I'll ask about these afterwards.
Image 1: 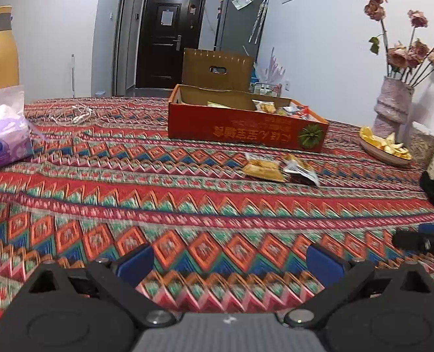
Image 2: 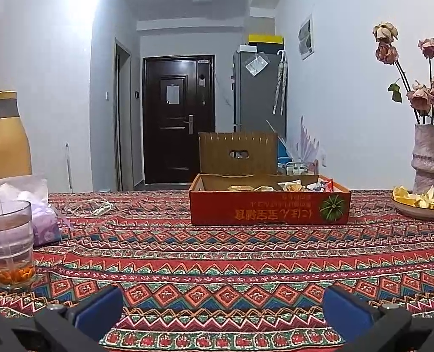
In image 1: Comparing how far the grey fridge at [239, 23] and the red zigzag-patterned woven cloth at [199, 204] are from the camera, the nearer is the red zigzag-patterned woven cloth.
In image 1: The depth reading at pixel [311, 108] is 1.6 meters.
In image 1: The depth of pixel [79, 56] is 2.2 meters.
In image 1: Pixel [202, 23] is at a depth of 4.1 meters.
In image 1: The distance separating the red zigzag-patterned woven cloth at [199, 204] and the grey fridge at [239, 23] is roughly 3.1 meters.
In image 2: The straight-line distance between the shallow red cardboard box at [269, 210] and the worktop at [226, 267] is 0.2 meters.
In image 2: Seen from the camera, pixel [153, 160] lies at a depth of 5.1 meters.
